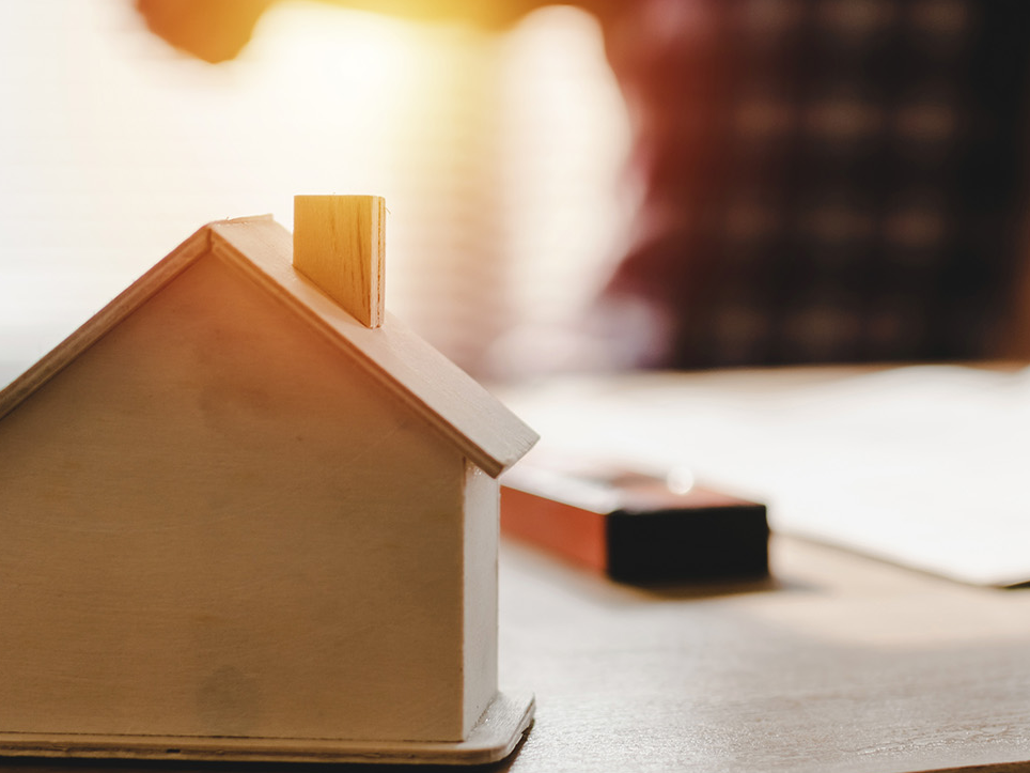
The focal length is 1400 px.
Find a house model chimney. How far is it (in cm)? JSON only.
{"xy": [344, 251], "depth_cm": 27.7}
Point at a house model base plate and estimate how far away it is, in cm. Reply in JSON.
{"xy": [246, 748], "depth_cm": 26.5}
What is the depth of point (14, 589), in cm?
27.1
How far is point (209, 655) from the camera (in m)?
0.267
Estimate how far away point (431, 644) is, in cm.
26.5
